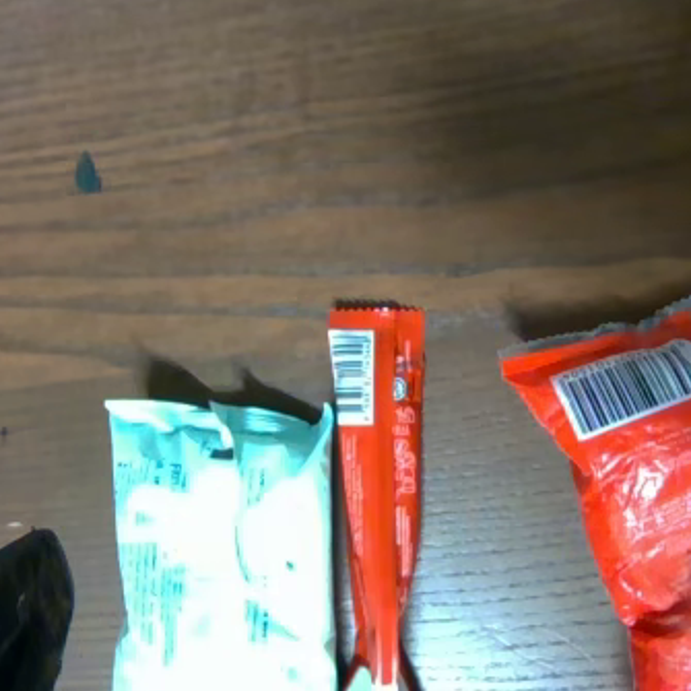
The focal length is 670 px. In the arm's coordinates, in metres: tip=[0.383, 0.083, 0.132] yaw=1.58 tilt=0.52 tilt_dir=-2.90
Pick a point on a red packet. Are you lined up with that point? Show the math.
Red packet: pixel (376, 335)
Going straight down, the gripper lands at: (445, 464)
Error right in the image ≈ -0.023 m
Error up in the image ≈ 0.044 m
Image right, in the arm's axes = (cos(yaw), sin(yaw)) = (cos(1.58), sin(1.58)) = (-0.009, 1.000)
Image up, in the arm's axes = (-sin(yaw), cos(yaw)) = (-1.000, -0.009)
Move = error right × image right + error up × image up = -0.023 × (-0.009, 1.000) + 0.044 × (-1.000, -0.009) = (-0.044, -0.023) m
Target = tip + move = (0.383, 0.083) + (-0.044, -0.023) = (0.339, 0.060) m
Length of the move = √((-0.044)² + (-0.023)²) = 0.050 m
Lined up (within 0.02 m)? 0.050 ≥ 0.02, so no
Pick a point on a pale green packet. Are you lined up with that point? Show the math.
Pale green packet: pixel (219, 467)
Going straight down, the gripper lands at: (445, 464)
Error right in the image ≈ -0.072 m
Error up in the image ≈ 0.000 m
Image right, in the arm's axes = (cos(yaw), sin(yaw)) = (cos(1.58), sin(1.58)) = (-0.009, 1.000)
Image up, in the arm's axes = (-sin(yaw), cos(yaw)) = (-1.000, -0.009)
Move = error right × image right + error up × image up = -0.072 × (-0.009, 1.000) + 0.000 × (-1.000, -0.009) = (0.001, -0.072) m
Target = tip + move = (0.383, 0.083) + (0.001, -0.072) = (0.384, 0.011) m
Length of the move = √(0.001² + (-0.072)²) = 0.072 m
Lined up (within 0.02 m)? 0.072 ≥ 0.02, so no
